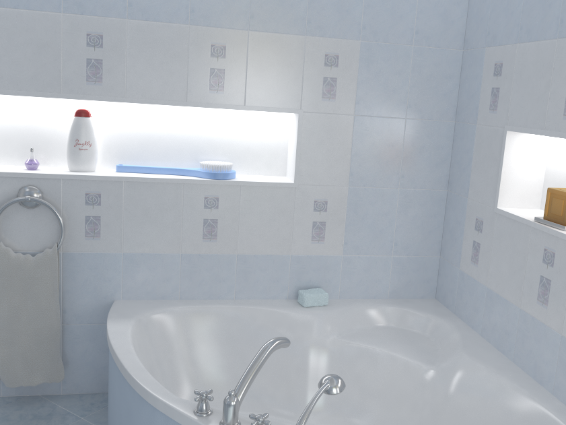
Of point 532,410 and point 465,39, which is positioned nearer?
point 532,410

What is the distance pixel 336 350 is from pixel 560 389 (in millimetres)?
945

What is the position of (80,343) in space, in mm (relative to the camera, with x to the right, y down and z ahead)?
(-907, 588, 2723)

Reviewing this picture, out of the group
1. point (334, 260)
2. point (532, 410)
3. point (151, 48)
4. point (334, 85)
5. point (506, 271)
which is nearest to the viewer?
point (532, 410)

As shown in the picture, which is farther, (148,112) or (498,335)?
(148,112)

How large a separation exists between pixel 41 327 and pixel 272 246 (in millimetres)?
1056

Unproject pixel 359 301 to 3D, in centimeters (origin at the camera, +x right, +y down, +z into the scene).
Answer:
(37, 43, 288)

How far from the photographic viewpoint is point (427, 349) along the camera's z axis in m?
2.59

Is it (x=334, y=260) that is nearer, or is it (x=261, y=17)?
(x=261, y=17)

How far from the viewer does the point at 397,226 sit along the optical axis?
288 centimetres

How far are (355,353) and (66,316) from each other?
4.21ft

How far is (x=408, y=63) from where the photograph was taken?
8.92 ft

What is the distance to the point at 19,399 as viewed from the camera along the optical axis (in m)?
2.70

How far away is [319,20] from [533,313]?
1499 millimetres

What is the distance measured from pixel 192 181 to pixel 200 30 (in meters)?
0.65

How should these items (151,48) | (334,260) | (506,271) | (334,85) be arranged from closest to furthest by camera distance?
1. (506,271)
2. (151,48)
3. (334,85)
4. (334,260)

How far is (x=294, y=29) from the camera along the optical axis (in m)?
2.60

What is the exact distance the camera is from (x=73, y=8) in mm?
2433

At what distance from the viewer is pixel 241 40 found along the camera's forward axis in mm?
2572

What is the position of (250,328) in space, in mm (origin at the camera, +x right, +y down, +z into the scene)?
(-148, 521, 2708)

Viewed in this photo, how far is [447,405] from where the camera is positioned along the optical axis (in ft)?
7.42

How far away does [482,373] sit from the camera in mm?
2239

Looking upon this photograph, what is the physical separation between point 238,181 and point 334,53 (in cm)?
72
